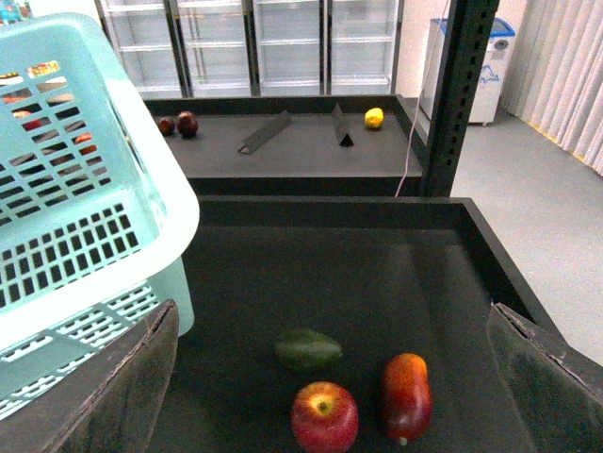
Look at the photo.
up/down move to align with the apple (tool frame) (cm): down 32.6
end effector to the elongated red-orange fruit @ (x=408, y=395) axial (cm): 22.0
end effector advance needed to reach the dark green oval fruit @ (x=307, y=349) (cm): 29.7
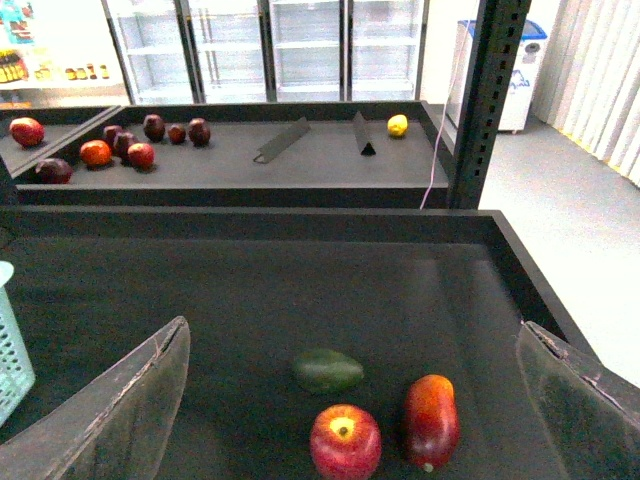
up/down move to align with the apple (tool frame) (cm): down 32.7
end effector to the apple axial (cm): 18.6
